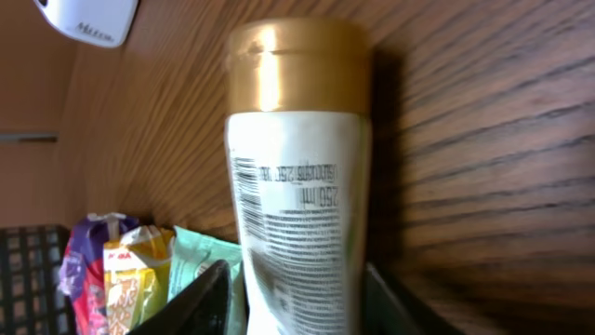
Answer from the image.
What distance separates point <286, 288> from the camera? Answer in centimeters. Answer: 8.9 centimetres.
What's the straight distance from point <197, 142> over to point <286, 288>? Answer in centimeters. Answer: 15.1 centimetres.
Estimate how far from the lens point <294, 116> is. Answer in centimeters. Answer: 8.1 centimetres.
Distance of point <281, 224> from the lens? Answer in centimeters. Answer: 8.5 centimetres.
